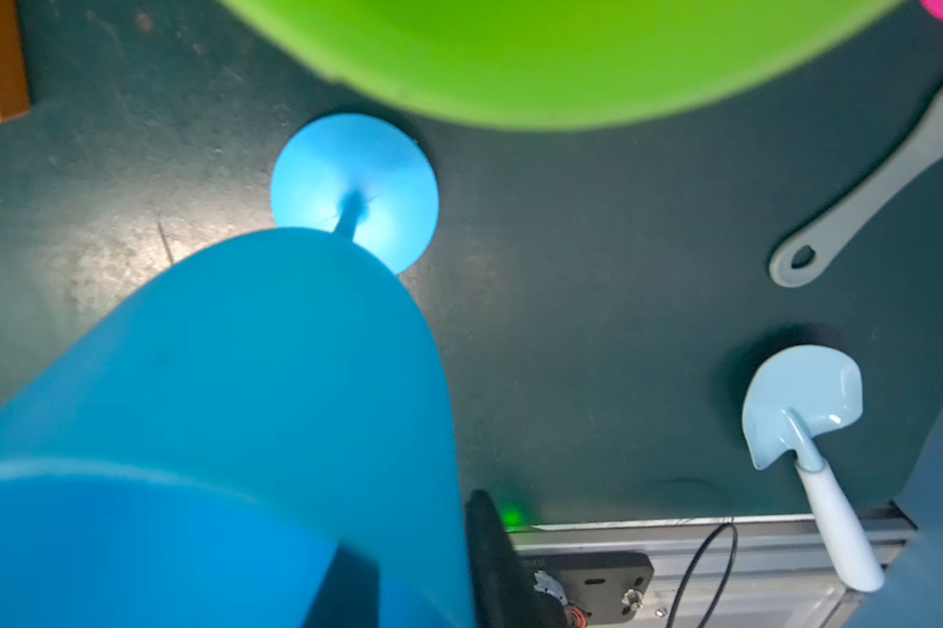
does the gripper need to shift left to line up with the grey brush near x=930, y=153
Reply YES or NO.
NO
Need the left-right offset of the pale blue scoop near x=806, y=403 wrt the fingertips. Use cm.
For the pale blue scoop near x=806, y=403: 24.2 cm to the right.
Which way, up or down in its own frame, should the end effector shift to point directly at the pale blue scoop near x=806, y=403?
In the tool frame, pointing straight at the pale blue scoop near x=806, y=403 requires the gripper to move down.
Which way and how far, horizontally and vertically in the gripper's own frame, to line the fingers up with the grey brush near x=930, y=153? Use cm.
The sideways and vertical offset from the gripper's axis to the grey brush near x=930, y=153 is 25.1 cm to the right and 2.9 cm up.
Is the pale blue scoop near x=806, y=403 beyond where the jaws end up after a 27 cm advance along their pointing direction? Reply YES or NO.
NO
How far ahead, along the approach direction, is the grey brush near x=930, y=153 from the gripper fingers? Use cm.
Roughly 16.5 cm ahead of the tips.
